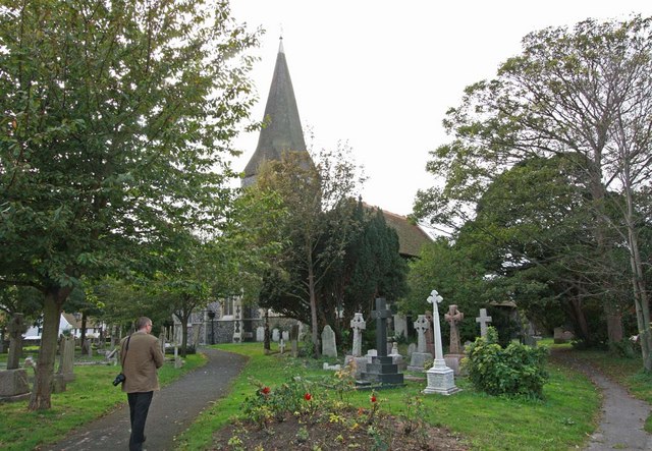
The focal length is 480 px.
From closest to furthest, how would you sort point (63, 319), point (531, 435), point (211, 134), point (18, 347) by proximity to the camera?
1. point (531, 435)
2. point (211, 134)
3. point (18, 347)
4. point (63, 319)

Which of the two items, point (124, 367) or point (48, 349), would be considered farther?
point (48, 349)

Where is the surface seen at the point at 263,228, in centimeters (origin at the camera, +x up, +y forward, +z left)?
(-7, 1066, 140)

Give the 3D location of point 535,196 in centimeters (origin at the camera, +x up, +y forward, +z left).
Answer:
(107, 1802, -788)

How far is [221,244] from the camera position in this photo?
30.9 ft

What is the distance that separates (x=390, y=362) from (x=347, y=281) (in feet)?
34.6

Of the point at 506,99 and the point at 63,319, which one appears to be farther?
the point at 63,319

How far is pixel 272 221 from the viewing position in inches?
509

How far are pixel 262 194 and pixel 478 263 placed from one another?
1407 centimetres

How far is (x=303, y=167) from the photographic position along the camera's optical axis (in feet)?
70.2

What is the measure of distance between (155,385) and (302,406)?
6.67 feet

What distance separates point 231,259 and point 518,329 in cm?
2088

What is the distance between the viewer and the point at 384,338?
12305mm

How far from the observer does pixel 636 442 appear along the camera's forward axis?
725 cm

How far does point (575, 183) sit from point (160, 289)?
1519 cm

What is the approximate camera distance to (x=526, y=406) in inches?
368

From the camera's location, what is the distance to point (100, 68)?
7.37 meters

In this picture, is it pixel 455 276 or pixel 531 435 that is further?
pixel 455 276

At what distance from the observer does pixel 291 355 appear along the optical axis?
21.3m

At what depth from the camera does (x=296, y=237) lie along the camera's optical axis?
2077 cm

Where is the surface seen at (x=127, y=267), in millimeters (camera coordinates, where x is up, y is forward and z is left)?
(-665, 7621, 3155)

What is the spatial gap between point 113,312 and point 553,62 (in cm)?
2245

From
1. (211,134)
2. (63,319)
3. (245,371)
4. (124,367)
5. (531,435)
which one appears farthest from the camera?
(63,319)
